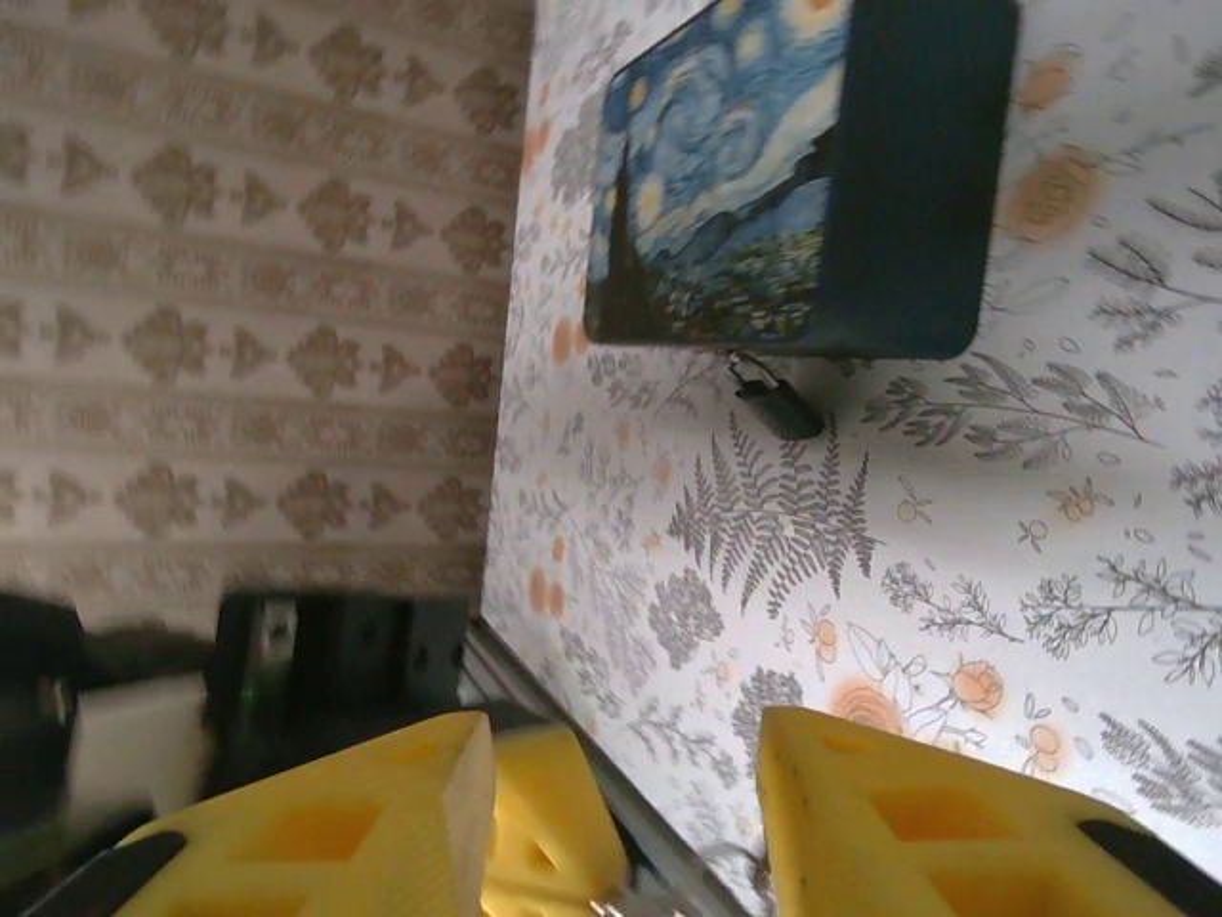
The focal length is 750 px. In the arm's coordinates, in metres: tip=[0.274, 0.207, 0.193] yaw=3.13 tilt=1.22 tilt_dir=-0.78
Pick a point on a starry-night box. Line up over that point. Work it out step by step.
Starry-night box: at (802, 172)
Where the gripper would land: right of the image
Error right in the image: about -0.060 m
Error up in the image: about 0.153 m
Image right, in the arm's axes = (cos(yaw), sin(yaw)) = (cos(3.13), sin(3.13)) = (-1.000, 0.012)
Image up, in the arm's axes = (-sin(yaw), cos(yaw)) = (-0.012, -1.000)
Move = error right * image right + error up * image up = -0.060 * (-1.000, 0.012) + 0.153 * (-0.012, -1.000) = (0.058, -0.154) m
New position = tip + move = (0.274, 0.207) + (0.058, -0.154) = (0.332, 0.053) m
Distance to move = sqrt(0.058^2 + (-0.154)^2) = 0.165 m
Lined up before the move (within 0.02 m)? 0.165 >= 0.02, so no
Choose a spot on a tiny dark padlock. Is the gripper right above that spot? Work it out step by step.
Tiny dark padlock: at (774, 402)
Where the gripper would land: right of the image
Error right in the image: about -0.143 m
Error up in the image: about 0.114 m
Image right, in the arm's axes = (cos(yaw), sin(yaw)) = (cos(3.13), sin(3.13)) = (-1.000, 0.012)
Image up, in the arm's axes = (-sin(yaw), cos(yaw)) = (-0.012, -1.000)
Move = error right * image right + error up * image up = -0.143 * (-1.000, 0.012) + 0.114 * (-0.012, -1.000) = (0.142, -0.116) m
New position = tip + move = (0.274, 0.207) + (0.142, -0.116) = (0.416, 0.091) m
Distance to move = sqrt(0.142^2 + (-0.116)^2) = 0.183 m
Lined up (within 0.02 m)? 0.183 >= 0.02, so no
